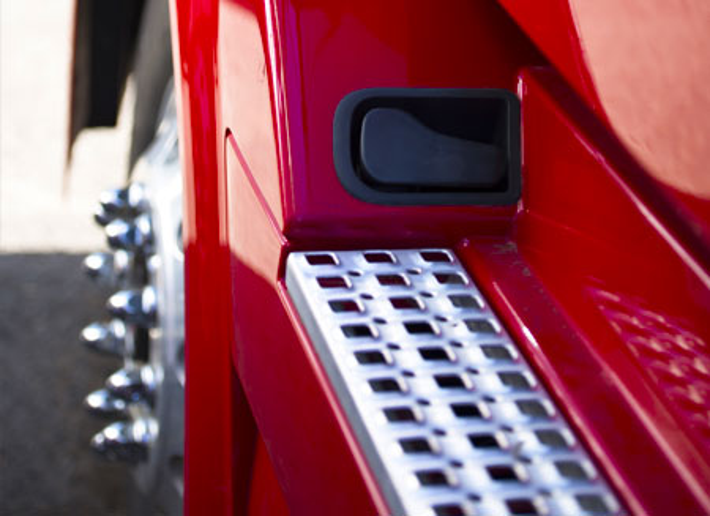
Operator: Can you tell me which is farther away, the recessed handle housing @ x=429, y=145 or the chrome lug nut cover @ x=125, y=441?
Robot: chrome lug nut cover
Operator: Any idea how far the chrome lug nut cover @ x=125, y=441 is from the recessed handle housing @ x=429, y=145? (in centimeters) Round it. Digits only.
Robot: 61
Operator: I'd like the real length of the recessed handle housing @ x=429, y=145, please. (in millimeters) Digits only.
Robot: 140
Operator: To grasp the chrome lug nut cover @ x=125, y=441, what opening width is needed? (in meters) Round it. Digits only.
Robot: 0.04
